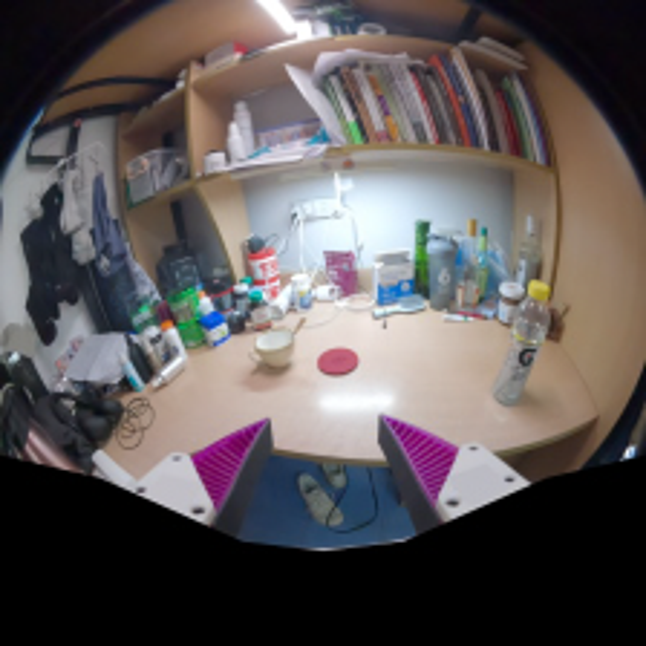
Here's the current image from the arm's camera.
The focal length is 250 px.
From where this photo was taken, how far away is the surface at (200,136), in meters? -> 0.510
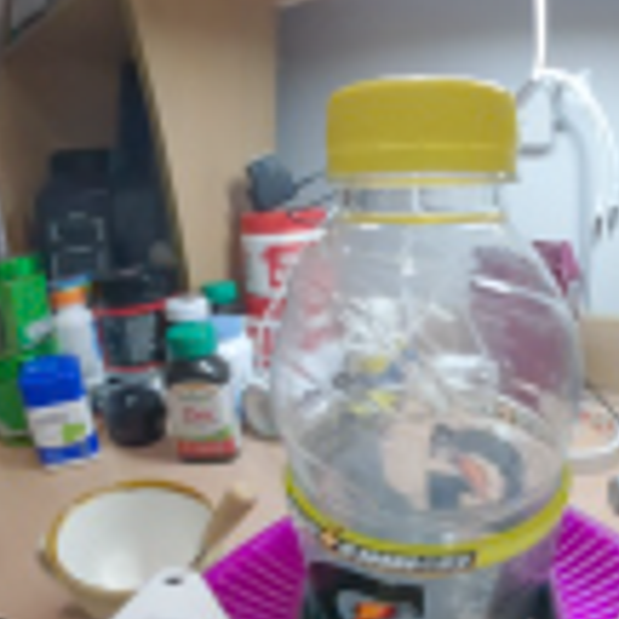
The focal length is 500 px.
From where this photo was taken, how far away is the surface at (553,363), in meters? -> 0.080
